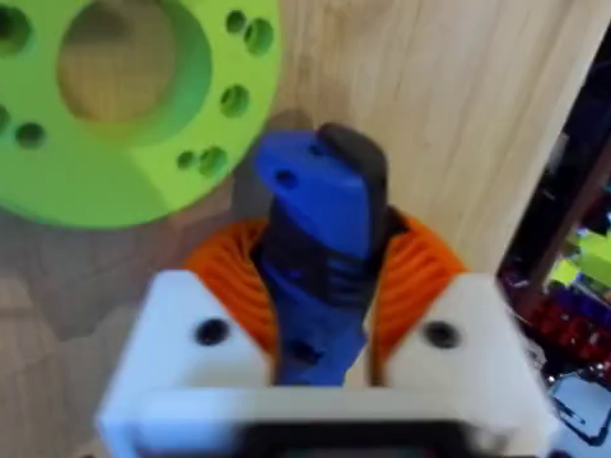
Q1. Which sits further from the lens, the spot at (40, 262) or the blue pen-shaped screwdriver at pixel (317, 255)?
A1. Probably the blue pen-shaped screwdriver at pixel (317, 255).

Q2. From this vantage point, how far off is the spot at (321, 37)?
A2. The camera is 162 mm from the spot at (321, 37).

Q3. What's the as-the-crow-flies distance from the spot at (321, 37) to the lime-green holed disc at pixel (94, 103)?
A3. Around 81 mm, point to point.

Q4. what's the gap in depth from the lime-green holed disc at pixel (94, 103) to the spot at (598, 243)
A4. The spot at (598, 243) is farther by 1101 mm.

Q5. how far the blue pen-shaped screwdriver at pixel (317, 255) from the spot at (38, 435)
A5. It comes to 116 mm.

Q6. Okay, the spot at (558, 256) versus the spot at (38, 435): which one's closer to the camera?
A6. The spot at (38, 435) is closer.

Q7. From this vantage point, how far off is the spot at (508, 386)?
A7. Maybe 106 mm.

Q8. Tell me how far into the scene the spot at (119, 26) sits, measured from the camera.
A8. 115 mm or so.

